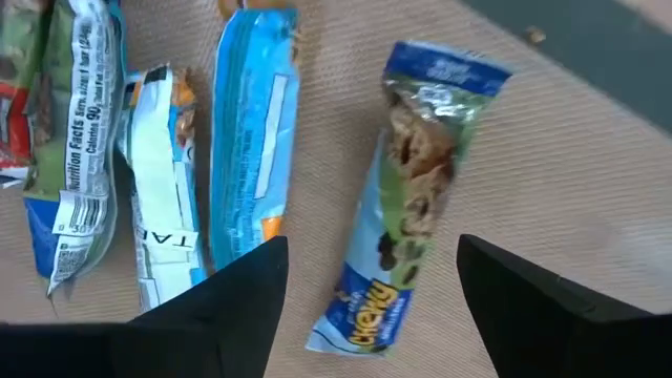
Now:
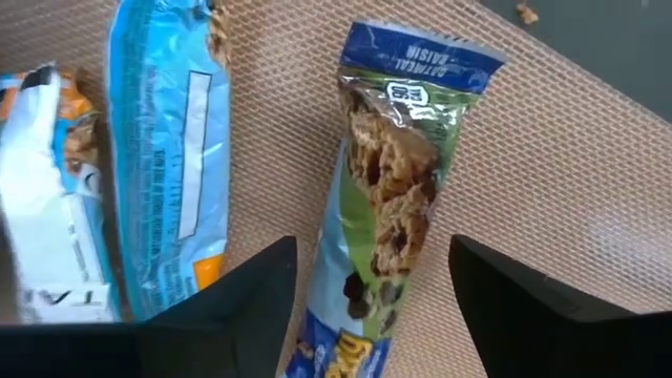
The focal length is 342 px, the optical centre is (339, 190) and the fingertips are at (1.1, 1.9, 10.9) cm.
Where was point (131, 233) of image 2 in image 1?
[221, 192]
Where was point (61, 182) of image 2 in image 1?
[172, 152]
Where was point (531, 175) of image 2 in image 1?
[535, 165]
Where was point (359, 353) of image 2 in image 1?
[386, 298]
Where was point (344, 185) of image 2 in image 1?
[382, 163]
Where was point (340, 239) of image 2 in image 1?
[376, 205]
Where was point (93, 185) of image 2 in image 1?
[192, 156]
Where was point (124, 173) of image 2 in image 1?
[220, 146]
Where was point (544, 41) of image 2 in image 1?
[549, 56]
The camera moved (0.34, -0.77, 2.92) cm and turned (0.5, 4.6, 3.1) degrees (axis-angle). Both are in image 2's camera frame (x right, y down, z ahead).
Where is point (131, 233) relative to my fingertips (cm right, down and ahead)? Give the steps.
Same point in image 1: (221, 192)
Lens distortion: small
Corrected for the turn = (221, 192) rotated by (-0.5, -4.6, -3.1) degrees = (190, 202)
Parallax in x = 190 - 131 = 59 px
Pixels from centre = 190 - 339 = -149 px
Depth = (focal length * move right - pixels from centre * move ahead) / parallax = (342 * 0.34 - (-149) * 2.92) / 59 = (116.28 - (-435.08)) / 59 = 551.36 / 59 = 9.3 cm
Right of the camera = (x - centre x) * depth / focal length = (131 - 339) * 9.3 / 342 = -5.7 cm
Down from the camera = (y - centre y) * depth / focal length = (233 - 190) * 9.3 / 342 = 1.2 cm
Offset = (right, down, depth) - fingertips = (-5.7, 1.2, 9.3) - (1.1, 1.9, 10.9) = (-6.8, -0.7, -1.6) cm
Between the fingers? no
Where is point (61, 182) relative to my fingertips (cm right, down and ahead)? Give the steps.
Same point in image 1: (172, 152)
Lens distortion: small
Corrected for the turn = (172, 152) rotated by (-0.5, -4.6, -3.1) degrees = (135, 164)
Parallax in x = 135 - 61 = 74 px
Pixels from centre = 135 - 339 = -204 px
Depth = (focal length * move right - pixels from centre * move ahead) / parallax = (342 * 0.34 - (-204) * 2.92) / 74 = (116.28 - (-595.68)) / 74 = 711.96 / 74 = 9.6 cm
Right of the camera: about -8.0 cm
Down from the camera: about -0.2 cm
Offset = (right, down, depth) - fingertips = (-8.0, -0.2, 9.6) - (1.1, 1.9, 10.9) = (-9.1, -2.1, -1.3) cm
Between the fingers? no
